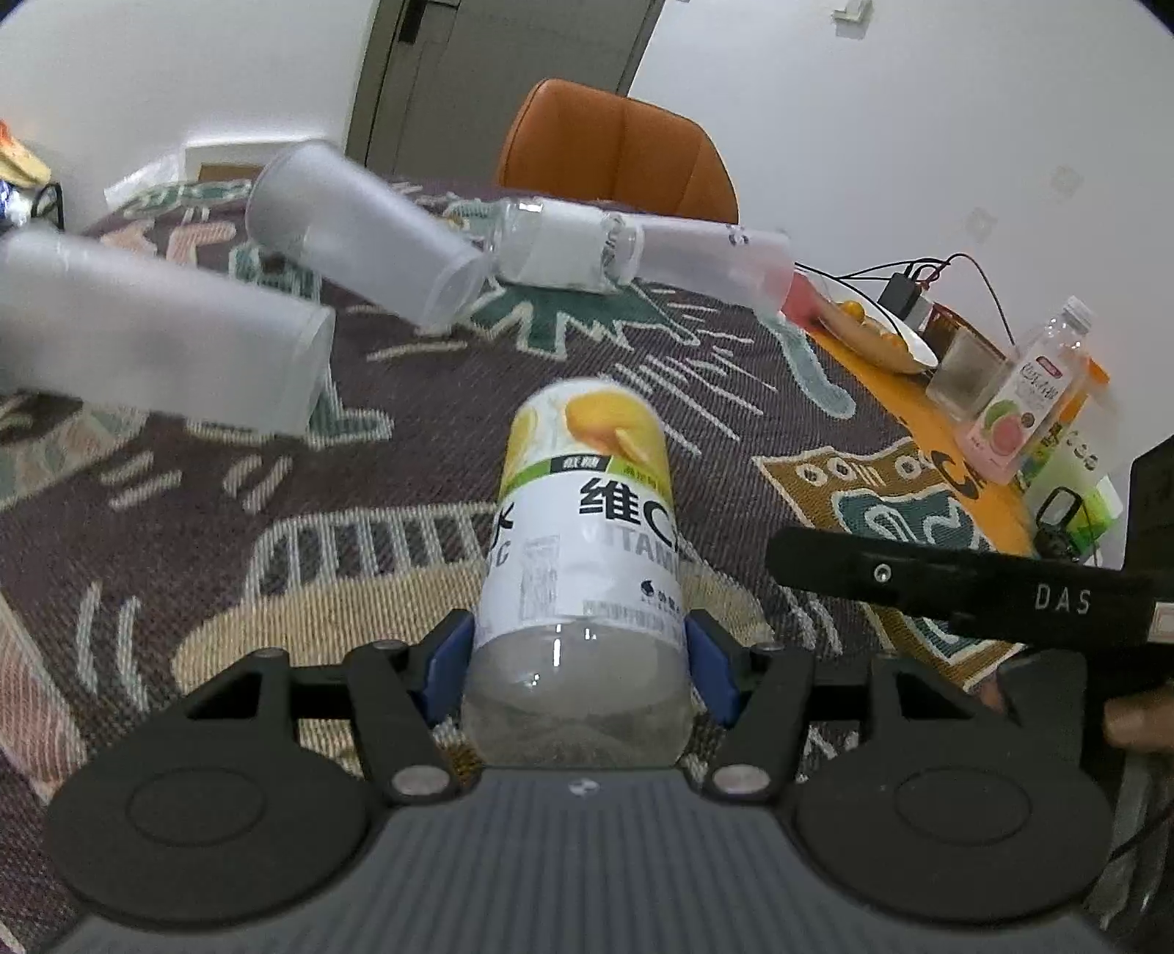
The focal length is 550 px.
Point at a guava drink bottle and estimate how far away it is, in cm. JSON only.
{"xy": [577, 667], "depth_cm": 11.1}
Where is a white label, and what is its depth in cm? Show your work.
Position in the image: (585, 544)
Opposite edges: (488, 557), (677, 557)
Span in pixels = 677 - 488 = 189 px
Real span ≈ 5.0 cm
Depth = focal length · real span / span in pixels = 550 · 5.0 / 189 = 14.6 cm
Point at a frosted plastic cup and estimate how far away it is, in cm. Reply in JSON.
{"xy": [320, 210], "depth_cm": 25.4}
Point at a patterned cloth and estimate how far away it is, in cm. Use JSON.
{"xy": [165, 548], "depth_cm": 15.0}
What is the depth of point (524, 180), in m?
0.70
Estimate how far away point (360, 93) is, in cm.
118.3
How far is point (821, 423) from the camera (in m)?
0.37
